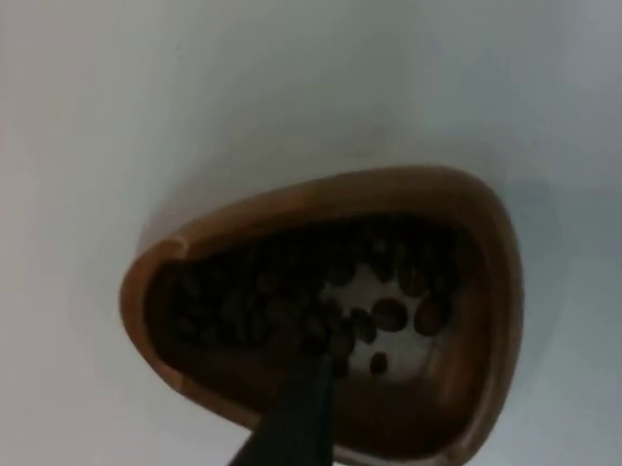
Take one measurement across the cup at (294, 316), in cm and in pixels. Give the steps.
True span ≈ 9.7 cm
Edges: (122, 316), (522, 316)
Apparent span = 522 - 122 = 400 px
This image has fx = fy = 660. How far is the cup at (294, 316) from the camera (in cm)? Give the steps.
Distance from the camera = focal length * true span / apparent span = 660 * 9.7 / 400 = 16.0 cm
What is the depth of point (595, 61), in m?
0.167
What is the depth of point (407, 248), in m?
0.169
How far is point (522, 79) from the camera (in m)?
0.169
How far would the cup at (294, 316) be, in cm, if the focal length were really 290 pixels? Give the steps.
Distance from the camera = focal length * true span / apparent span = 290 * 9.7 / 400 = 7.0 cm
